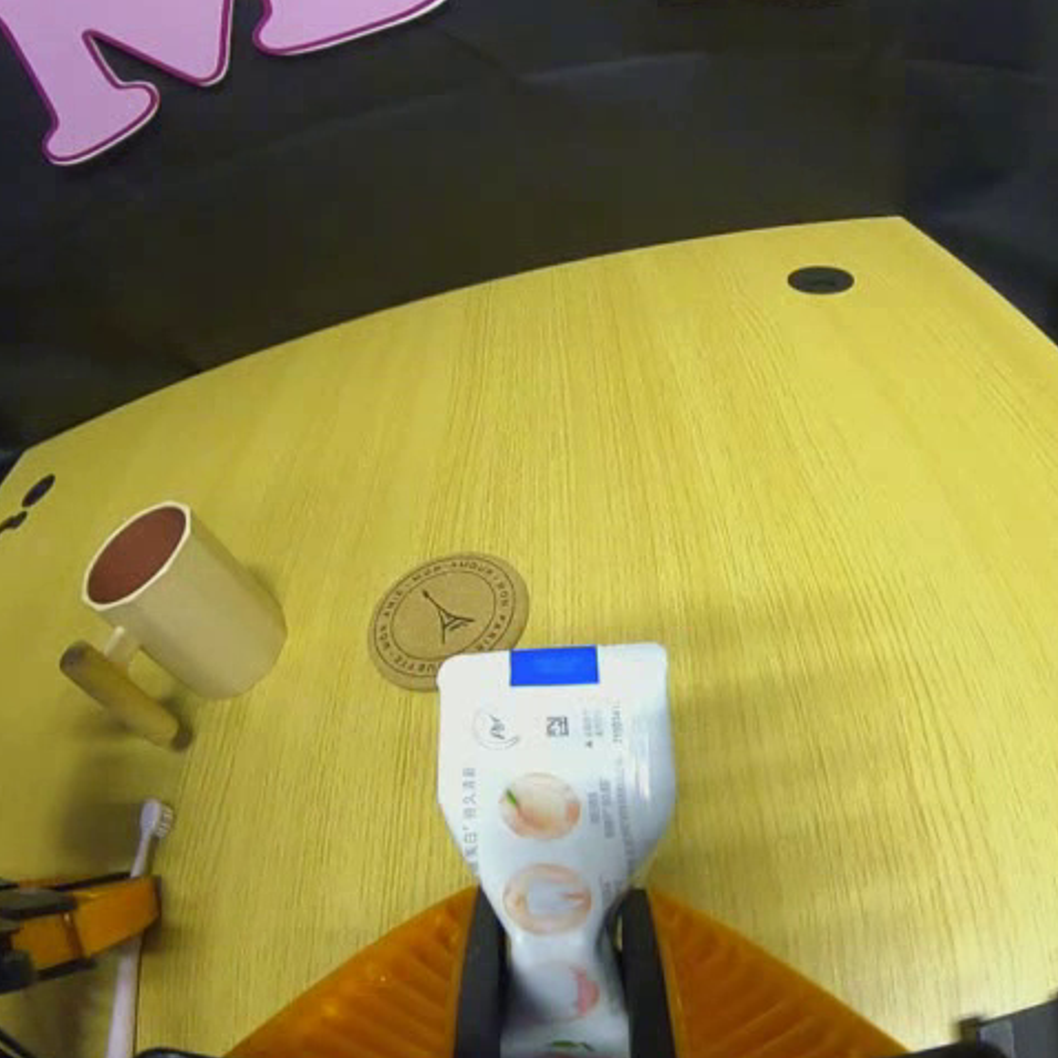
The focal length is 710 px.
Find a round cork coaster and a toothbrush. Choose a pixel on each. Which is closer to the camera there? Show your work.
Round cork coaster: pixel (457, 603), depth ≈ 37.8 cm
Toothbrush: pixel (153, 813), depth ≈ 32.2 cm
Depths: 32.2 < 37.8
Answer: toothbrush
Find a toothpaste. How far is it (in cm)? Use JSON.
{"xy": [556, 713], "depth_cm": 13.7}
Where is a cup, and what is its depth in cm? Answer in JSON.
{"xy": [182, 603], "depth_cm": 32.0}
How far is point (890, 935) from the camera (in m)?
0.207
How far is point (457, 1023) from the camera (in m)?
0.090
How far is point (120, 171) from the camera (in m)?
0.436
